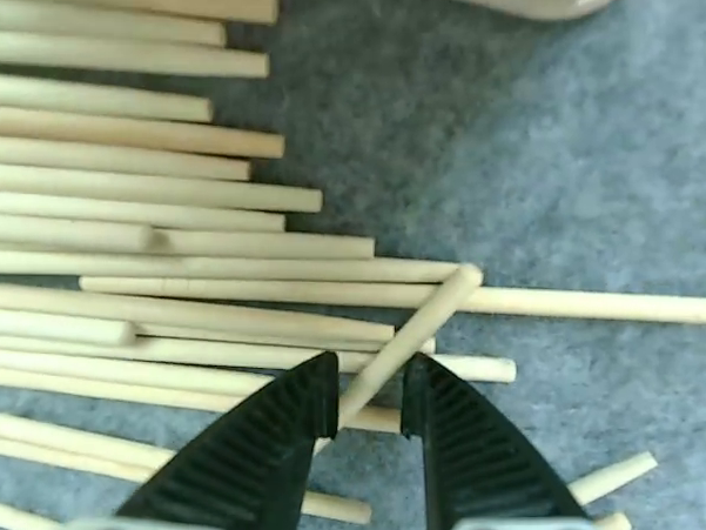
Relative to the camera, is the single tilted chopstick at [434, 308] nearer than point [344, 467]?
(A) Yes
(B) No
A
